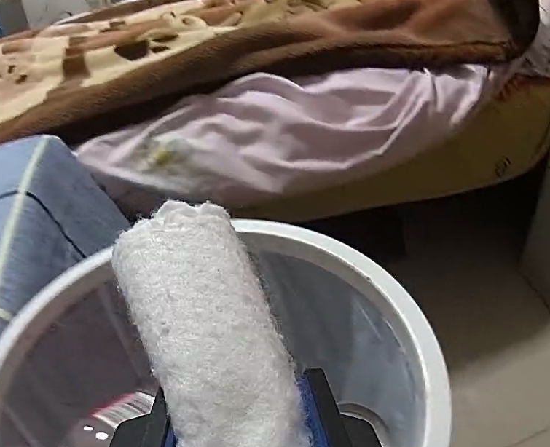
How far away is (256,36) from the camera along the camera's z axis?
62.4 cm

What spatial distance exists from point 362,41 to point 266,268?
0.496 metres

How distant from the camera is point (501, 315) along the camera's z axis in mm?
791

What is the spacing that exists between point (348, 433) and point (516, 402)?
73.1cm

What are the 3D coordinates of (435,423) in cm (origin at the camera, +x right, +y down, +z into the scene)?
(6.6, 7.8, 15.9)

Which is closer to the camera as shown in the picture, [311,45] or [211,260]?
[211,260]

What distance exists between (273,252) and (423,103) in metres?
0.425

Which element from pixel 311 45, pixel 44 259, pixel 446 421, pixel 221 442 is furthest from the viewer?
pixel 311 45

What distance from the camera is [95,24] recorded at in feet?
4.068

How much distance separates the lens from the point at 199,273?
0.105m

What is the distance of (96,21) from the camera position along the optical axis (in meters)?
1.313

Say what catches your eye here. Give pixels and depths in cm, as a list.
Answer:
- floor [501,314]: 79.1 cm
- white bin [421,373]: 18.2 cm

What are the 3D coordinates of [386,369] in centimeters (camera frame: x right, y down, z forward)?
(5.8, 7.4, 21.7)

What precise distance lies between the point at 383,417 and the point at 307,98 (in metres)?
0.465

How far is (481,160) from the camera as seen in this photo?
0.696m

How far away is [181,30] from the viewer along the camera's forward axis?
91.0 cm

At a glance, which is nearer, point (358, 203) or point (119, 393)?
point (119, 393)

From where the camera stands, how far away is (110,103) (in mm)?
563
